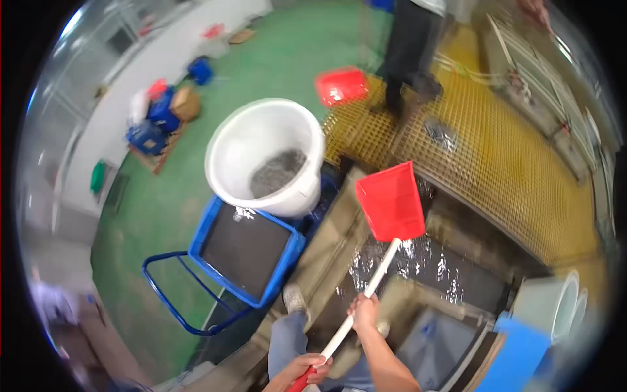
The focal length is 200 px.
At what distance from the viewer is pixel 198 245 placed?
3.536ft

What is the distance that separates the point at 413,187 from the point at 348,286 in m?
1.05

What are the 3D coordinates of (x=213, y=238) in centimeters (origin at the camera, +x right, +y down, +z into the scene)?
(-68.6, 26.3, 110.8)

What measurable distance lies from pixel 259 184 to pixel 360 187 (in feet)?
2.13

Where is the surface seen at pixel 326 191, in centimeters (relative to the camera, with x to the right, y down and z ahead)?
(2.3, -4.1, 147.2)

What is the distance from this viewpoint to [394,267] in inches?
52.28

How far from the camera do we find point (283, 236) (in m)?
1.51

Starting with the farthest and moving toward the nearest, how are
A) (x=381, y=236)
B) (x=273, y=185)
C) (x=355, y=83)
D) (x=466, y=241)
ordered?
(x=466, y=241) → (x=273, y=185) → (x=355, y=83) → (x=381, y=236)

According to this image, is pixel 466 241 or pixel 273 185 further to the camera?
pixel 466 241

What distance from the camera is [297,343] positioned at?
571 mm

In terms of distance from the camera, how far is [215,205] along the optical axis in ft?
3.72

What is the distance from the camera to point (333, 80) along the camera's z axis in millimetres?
1047

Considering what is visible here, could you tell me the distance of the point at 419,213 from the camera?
68.6cm

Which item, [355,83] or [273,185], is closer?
[355,83]

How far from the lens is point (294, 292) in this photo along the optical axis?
1.07 meters

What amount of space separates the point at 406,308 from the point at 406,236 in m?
0.74

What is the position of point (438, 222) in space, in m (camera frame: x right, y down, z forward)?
(0.886, 0.198, 1.343)

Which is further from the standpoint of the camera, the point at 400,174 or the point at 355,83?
the point at 355,83

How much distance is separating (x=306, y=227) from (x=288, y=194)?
0.62m

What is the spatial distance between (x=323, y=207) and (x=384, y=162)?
0.52m

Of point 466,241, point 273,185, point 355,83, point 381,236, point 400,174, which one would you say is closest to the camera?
point 400,174

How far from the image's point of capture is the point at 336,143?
1.56 meters

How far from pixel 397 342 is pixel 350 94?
63.62 inches
